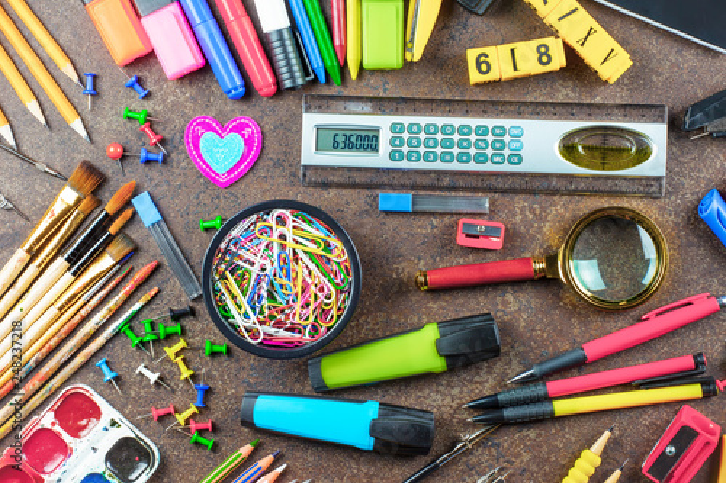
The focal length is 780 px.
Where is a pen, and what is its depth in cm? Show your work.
Position in the image: (600, 403)
Edges: (472, 421), (716, 386)
Span in pixels = √((716 - 472)² + (421 - 386)²) = 246 px
Physical span ≈ 14.1 cm
Distance = focal length · physical span / span in pixels = 780 · 14.1 / 246 = 44.7 cm
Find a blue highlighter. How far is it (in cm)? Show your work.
Position in the image: (341, 422)
Edges: (243, 408), (433, 435)
Span in pixels = √((433 - 243)² + (435 - 408)²) = 192 px
Physical span ≈ 10.8 cm
Distance = focal length · physical span / span in pixels = 780 · 10.8 / 192 = 43.9 cm
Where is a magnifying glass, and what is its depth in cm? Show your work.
Position in the image: (581, 261)
Edges: (415, 282), (665, 253)
Span in pixels = √((665 - 415)² + (282 - 253)²) = 252 px
Physical span ≈ 14.4 cm
Distance = focal length · physical span / span in pixels = 780 · 14.4 / 252 = 44.6 cm
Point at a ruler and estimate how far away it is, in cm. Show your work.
Position in the image: (484, 144)
Edges: (304, 141), (664, 150)
Span in pixels = √((664 - 304)² + (150 - 141)²) = 360 px
Physical span ≈ 21.2 cm
Distance = focal length · physical span / span in pixels = 780 · 21.2 / 360 = 45.9 cm
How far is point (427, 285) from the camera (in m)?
0.445
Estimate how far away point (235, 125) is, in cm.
46.1
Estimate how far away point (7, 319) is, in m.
0.461
